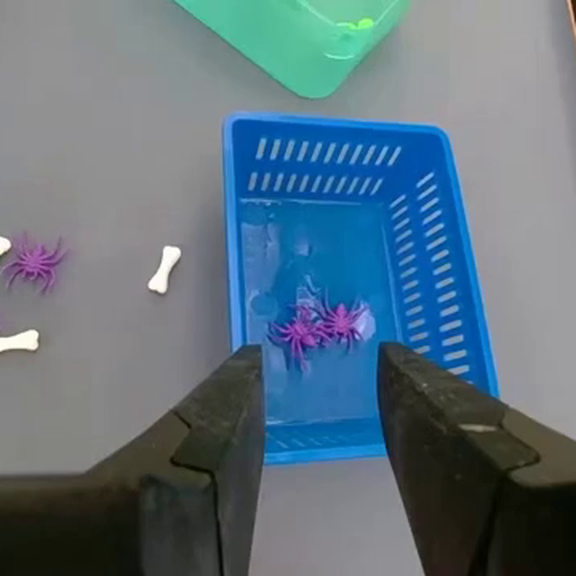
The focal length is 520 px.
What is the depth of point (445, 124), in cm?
33.4
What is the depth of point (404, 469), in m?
0.089
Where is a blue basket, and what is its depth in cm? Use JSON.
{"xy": [343, 200], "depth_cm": 29.7}
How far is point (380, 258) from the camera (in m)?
0.291
